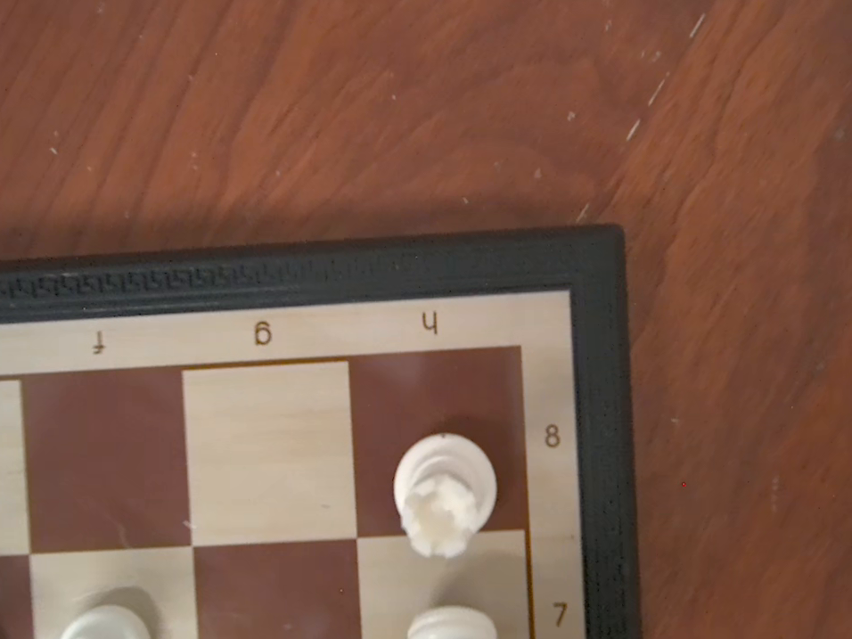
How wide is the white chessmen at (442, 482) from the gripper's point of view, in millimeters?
about 18 millimeters

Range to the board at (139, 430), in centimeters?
about 11.3 centimeters

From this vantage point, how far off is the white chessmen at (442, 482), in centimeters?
about 10.6 centimeters

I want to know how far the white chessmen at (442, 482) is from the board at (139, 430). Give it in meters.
about 0.058 meters

